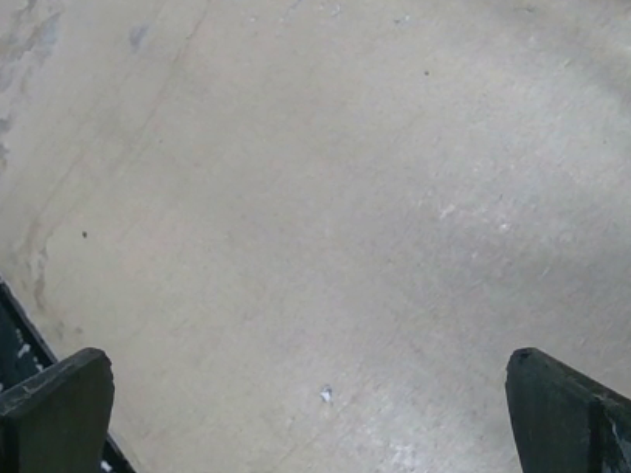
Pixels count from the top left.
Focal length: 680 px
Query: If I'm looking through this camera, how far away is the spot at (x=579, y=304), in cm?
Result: about 21 cm
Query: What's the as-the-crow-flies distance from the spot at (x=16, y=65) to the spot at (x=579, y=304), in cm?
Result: about 44 cm
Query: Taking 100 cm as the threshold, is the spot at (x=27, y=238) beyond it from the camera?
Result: no
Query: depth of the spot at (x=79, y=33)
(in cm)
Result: about 45 cm
